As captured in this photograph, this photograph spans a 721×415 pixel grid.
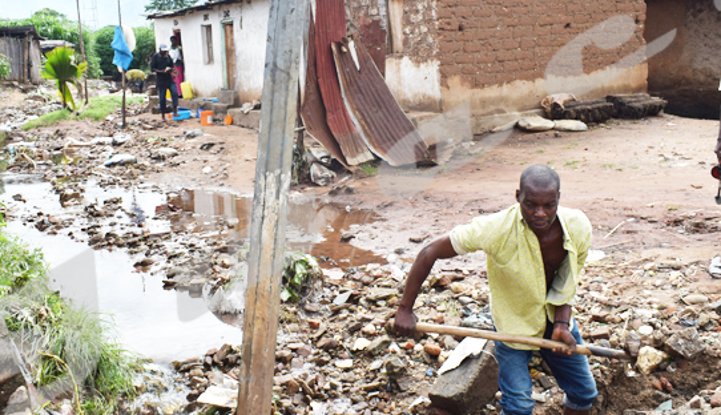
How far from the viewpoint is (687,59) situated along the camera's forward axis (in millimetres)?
12567

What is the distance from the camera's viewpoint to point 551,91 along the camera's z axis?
36.6 ft

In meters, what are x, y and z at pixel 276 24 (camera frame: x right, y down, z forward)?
(-0.37, -0.79, 2.88)

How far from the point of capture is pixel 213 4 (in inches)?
626

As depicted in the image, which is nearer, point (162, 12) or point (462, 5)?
point (462, 5)

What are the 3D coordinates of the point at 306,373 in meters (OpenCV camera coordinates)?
(-0.32, 0.98, 3.83)

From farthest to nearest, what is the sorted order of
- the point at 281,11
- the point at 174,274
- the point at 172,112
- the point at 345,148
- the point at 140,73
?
the point at 140,73, the point at 172,112, the point at 345,148, the point at 174,274, the point at 281,11

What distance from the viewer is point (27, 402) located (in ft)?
6.91

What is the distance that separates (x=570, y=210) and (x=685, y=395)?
1.31m

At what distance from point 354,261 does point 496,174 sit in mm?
3406

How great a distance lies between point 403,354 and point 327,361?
0.47 metres

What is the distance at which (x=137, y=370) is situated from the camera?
12.8ft

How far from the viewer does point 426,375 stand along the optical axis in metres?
3.65

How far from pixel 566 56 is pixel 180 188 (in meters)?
6.55

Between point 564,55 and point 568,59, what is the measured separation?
11 cm

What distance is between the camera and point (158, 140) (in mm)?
13046

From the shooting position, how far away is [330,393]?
11.9 ft

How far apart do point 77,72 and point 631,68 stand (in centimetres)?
1278

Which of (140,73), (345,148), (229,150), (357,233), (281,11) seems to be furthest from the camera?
(140,73)

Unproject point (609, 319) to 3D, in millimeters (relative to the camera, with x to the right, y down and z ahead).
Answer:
(1444, 657, 3874)

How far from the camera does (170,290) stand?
5.30m

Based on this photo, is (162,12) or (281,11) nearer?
(281,11)

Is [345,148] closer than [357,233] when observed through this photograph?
No
